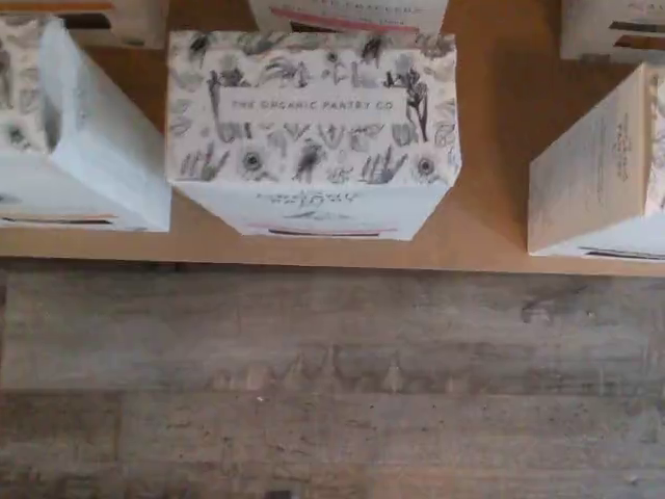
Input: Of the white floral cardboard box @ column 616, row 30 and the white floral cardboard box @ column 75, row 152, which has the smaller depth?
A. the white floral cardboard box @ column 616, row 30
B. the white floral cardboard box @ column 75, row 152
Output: B
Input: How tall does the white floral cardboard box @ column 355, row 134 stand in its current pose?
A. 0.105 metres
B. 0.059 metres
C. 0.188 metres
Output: C
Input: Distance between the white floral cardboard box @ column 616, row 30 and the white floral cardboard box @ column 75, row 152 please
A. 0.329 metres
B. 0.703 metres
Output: A
